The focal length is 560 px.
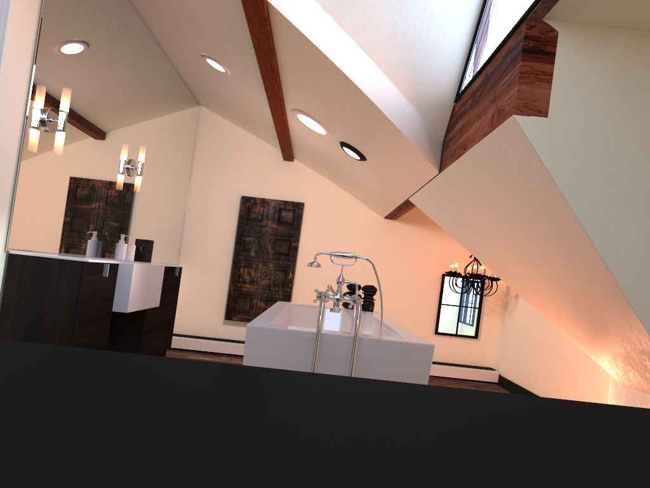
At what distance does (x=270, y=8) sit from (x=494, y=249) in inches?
66.6

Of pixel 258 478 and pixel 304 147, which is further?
pixel 304 147

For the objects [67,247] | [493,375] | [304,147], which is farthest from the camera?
[493,375]

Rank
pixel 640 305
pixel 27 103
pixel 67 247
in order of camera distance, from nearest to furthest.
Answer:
1. pixel 640 305
2. pixel 27 103
3. pixel 67 247

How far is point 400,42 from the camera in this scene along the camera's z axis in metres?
2.86

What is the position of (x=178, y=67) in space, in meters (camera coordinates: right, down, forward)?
(-1.24, -1.68, 4.76)

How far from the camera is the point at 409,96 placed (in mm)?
3060

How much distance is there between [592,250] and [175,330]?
4.55 meters

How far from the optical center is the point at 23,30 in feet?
8.22

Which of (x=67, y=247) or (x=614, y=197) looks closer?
(x=614, y=197)

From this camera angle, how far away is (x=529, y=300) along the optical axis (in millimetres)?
3050

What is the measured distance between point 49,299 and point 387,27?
208 cm

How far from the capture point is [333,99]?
3278 millimetres

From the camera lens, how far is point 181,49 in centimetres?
415

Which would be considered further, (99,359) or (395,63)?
(395,63)

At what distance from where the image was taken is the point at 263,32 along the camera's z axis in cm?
277

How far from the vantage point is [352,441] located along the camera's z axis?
0.43 meters

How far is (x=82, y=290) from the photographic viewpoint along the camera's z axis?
258 centimetres

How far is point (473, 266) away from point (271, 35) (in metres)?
3.45

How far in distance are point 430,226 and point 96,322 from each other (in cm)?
385

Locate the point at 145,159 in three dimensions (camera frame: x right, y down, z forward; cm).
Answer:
(-138, -82, 433)

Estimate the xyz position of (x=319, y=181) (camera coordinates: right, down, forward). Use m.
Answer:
(-0.06, -0.89, 5.86)

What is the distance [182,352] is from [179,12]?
3205 millimetres
